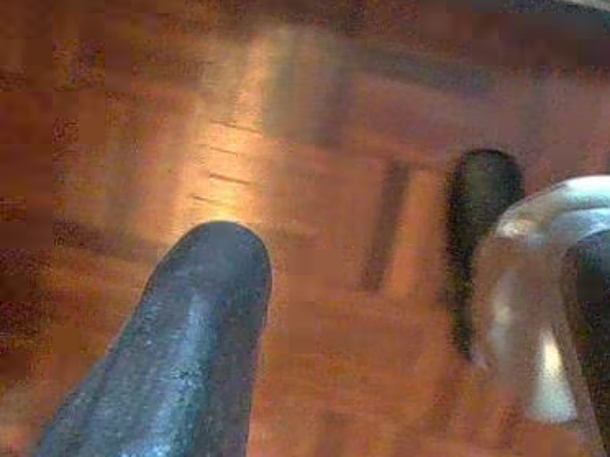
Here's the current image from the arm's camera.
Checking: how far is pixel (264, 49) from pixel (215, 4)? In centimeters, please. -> Just about 6.2 centimeters.
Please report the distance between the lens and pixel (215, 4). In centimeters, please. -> I'd estimate 62.1 centimeters.
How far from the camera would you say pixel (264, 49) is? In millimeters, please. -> Approximately 623 millimeters.
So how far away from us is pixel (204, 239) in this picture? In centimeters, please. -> Roughly 9.2 centimeters.
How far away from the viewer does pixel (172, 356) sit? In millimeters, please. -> It's 66 millimeters away.
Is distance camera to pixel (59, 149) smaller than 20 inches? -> no
